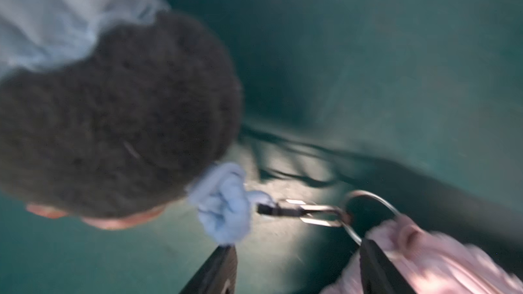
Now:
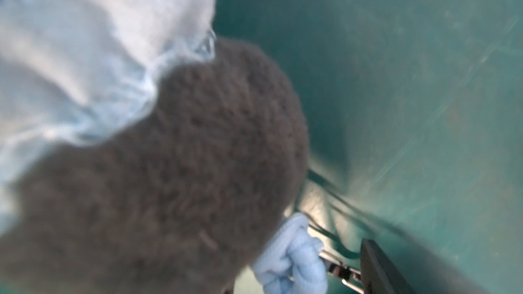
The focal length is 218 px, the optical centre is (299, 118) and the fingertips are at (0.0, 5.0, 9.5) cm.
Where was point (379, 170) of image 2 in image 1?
[328, 95]
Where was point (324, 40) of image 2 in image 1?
out of view
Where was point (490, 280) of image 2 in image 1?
[464, 179]
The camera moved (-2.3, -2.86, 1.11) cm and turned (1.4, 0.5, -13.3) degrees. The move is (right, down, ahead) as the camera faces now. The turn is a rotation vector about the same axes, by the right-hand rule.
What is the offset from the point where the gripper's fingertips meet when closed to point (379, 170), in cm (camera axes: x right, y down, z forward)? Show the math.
Match in image 1: (328, 95)
Lens distortion: small
Without the rotation = (328, 95) rotated by (-1.4, -0.5, 13.3) degrees = (330, 107)
Shift in y = 107 - 170 = -63 px
Pixels from centre = 107 - 118 = -11 px
Depth = (focal length * move down - pixels from centre * move ahead) / shift = (218 * (-2.86) - (-11) * 1.11) / (-63) = (-623.48 - (-12.21)) / (-63) = -611.27 / (-63) = 9.7 cm
Right of the camera = (x - centre x) * depth / focal length = (379 - 299) * 9.7 / 218 = 3.6 cm
Down from the camera = (y - centre y) * depth / focal length = (170 - 118) * 9.7 / 218 = 2.3 cm
Offset = (right, down, depth) - fingertips = (3.6, 2.3, 9.7) - (0.0, 5.0, 9.5) = (3.6, -2.7, 0.2) cm
Is that point where the fingertips would close? no
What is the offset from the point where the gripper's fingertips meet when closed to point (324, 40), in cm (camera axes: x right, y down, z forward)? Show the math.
Match in image 1: out of view, so can't triangulate
Depth ≈ 8.7 cm
Right of the camera ≈ 1.0 cm
Down from the camera ≈ -2.9 cm
Offset = (right, down, depth) - fingertips = (1.0, -2.9, 8.7) - (0.0, 5.0, 9.5) = (1.0, -7.9, -0.8) cm
Is that point where the fingertips would close? no
